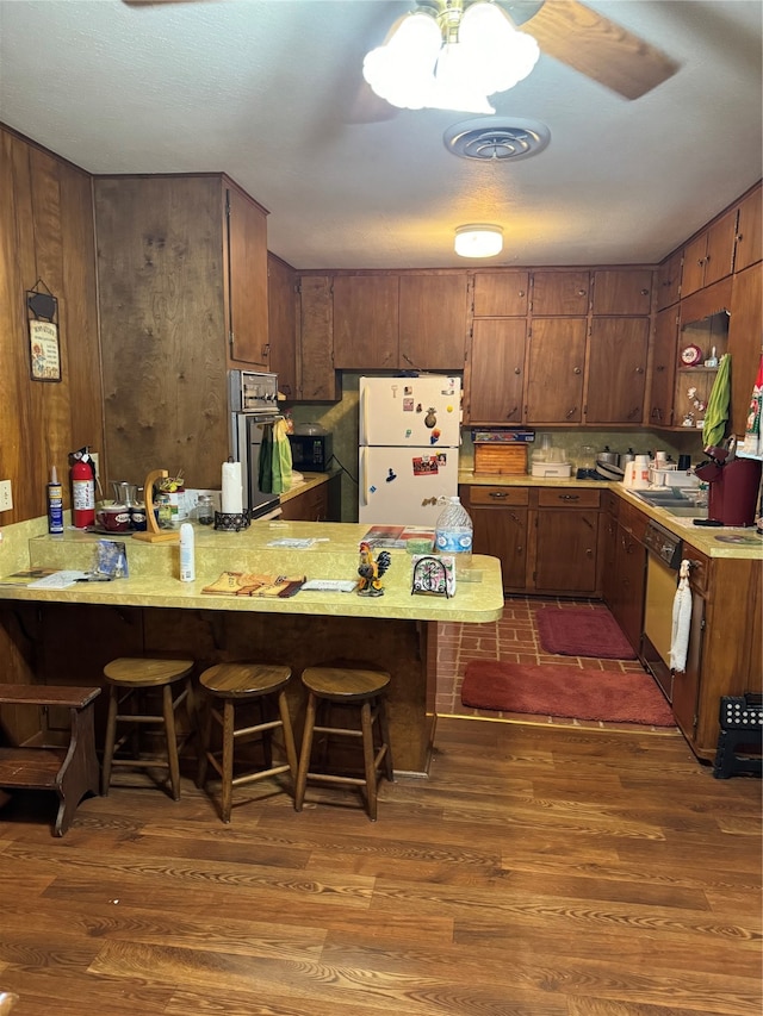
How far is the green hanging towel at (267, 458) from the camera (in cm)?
343.0
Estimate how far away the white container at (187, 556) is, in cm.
259.4
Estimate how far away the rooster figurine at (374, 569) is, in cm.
245.3
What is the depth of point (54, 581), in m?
2.615
